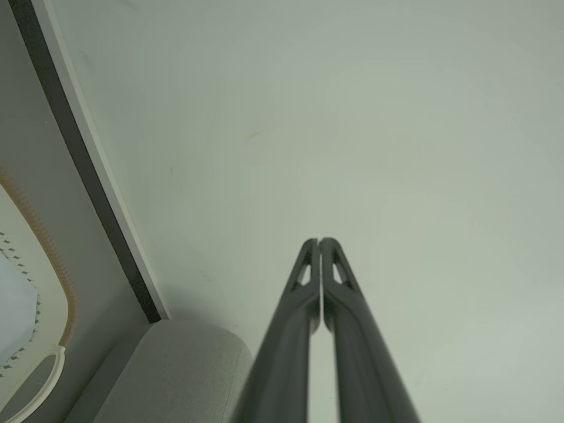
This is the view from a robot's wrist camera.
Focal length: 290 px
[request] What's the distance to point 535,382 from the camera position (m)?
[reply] around 0.823 m
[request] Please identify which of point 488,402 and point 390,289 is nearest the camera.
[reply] point 390,289
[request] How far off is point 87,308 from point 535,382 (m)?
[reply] around 1.337 m
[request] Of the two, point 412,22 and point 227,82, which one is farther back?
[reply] point 227,82
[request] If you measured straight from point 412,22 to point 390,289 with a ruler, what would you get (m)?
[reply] around 0.571 m
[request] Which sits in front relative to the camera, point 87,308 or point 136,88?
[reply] point 136,88
